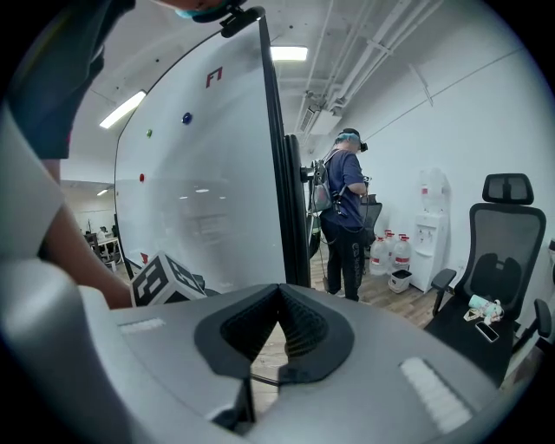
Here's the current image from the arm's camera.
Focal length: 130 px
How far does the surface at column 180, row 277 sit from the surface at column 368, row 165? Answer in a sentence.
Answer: Going straight from the surface at column 368, row 165 to the surface at column 180, row 277 covers 2.78 meters.
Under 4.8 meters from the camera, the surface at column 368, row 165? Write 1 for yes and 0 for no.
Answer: 1
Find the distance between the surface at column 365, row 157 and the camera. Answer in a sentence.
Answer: The camera sees the surface at column 365, row 157 at a depth of 2.07 meters.
